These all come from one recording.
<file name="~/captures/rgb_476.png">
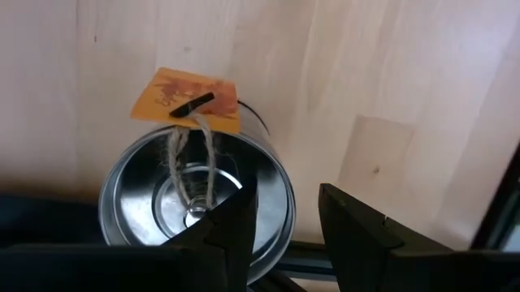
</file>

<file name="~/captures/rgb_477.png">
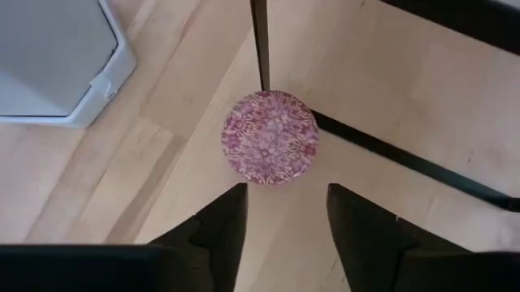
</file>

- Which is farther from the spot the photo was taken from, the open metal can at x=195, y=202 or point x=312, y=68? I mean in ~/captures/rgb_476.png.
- Point x=312, y=68.
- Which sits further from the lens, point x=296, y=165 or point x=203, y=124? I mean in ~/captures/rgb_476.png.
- Point x=296, y=165 sits farther back.
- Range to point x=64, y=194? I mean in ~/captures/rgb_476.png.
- Around 18.1 cm.
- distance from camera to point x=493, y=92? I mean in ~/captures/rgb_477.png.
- 21.2 cm or so.
